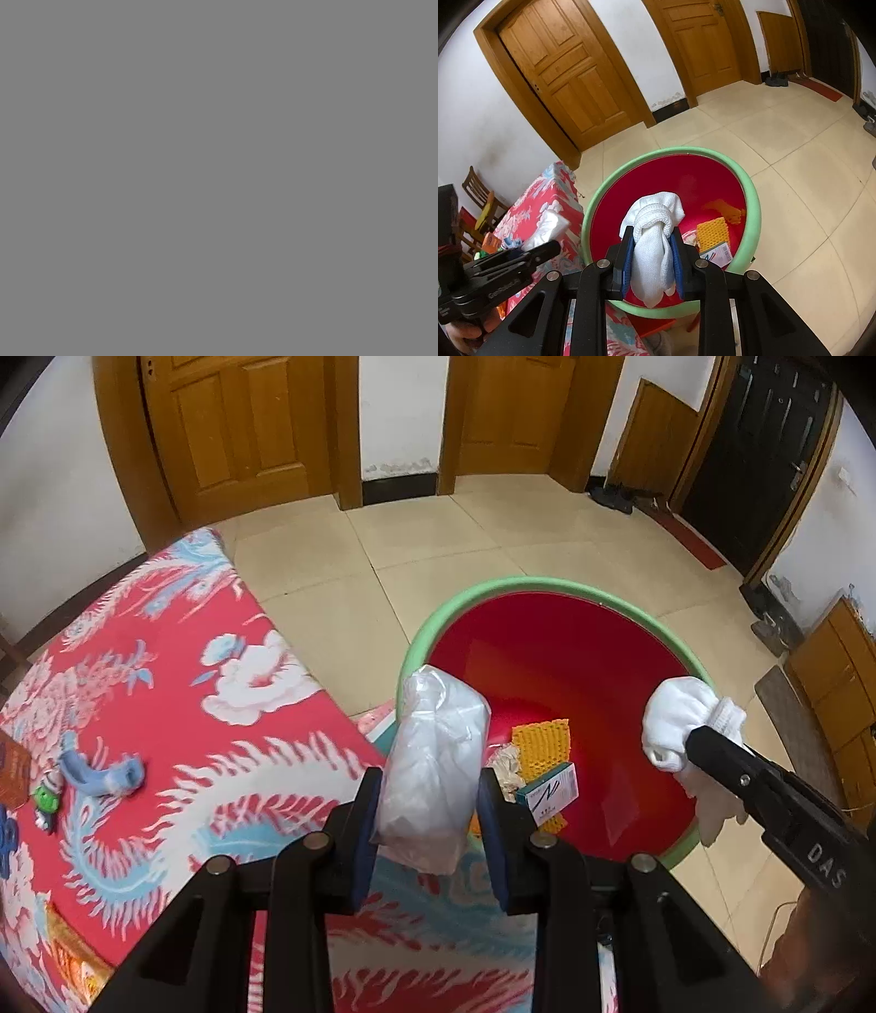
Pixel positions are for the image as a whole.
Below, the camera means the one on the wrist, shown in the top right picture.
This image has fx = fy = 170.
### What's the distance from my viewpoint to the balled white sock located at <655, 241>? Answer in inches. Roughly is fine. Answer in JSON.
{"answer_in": 4}

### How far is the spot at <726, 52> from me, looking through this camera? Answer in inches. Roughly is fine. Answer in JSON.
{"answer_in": 50}

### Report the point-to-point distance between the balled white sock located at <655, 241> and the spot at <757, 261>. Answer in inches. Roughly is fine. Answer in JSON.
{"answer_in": 25}

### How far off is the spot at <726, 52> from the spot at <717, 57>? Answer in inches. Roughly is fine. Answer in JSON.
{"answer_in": 6}

